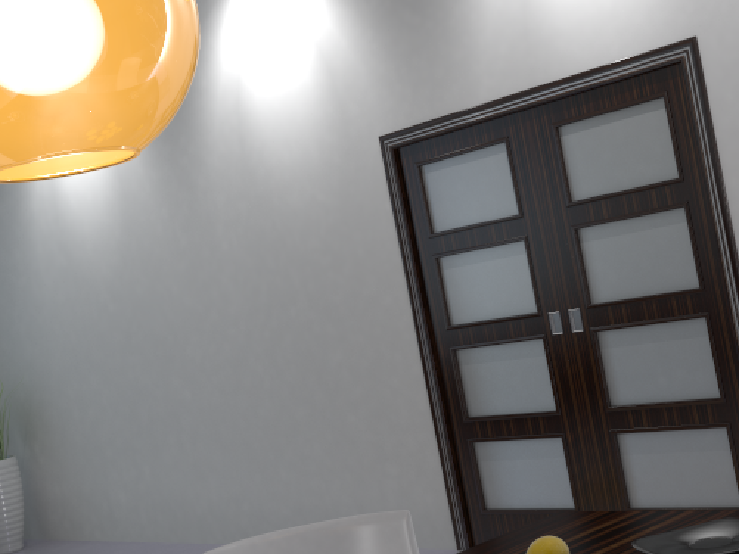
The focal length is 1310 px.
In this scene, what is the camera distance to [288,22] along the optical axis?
6787 mm

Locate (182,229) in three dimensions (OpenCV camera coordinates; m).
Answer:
(-1.10, -0.28, 7.65)

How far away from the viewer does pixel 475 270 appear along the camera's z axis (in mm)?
6164

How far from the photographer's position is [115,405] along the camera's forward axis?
27.5 feet

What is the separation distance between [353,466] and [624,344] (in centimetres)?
184

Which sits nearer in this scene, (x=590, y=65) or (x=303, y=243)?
(x=590, y=65)

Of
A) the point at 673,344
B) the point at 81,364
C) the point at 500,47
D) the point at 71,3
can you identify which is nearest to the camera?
the point at 71,3

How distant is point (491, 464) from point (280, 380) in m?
1.46

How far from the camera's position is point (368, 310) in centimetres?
664

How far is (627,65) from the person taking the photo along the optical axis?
5408 mm

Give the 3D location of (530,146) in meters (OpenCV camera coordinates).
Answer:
(0.70, -0.57, 5.83)

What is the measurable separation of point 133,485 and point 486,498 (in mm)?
2944

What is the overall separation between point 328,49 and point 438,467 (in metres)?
2.16

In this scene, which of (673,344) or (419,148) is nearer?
(673,344)

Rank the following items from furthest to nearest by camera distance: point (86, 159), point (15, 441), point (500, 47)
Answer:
point (15, 441) > point (500, 47) > point (86, 159)

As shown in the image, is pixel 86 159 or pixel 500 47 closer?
pixel 86 159

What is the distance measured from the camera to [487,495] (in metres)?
6.29

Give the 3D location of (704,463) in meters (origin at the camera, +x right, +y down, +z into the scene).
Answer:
(1.37, 0.77, 5.44)

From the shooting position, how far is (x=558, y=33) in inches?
222

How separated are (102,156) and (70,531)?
25.9 ft

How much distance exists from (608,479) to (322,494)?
6.12ft

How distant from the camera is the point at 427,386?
641cm

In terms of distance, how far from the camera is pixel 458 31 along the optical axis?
19.7 feet
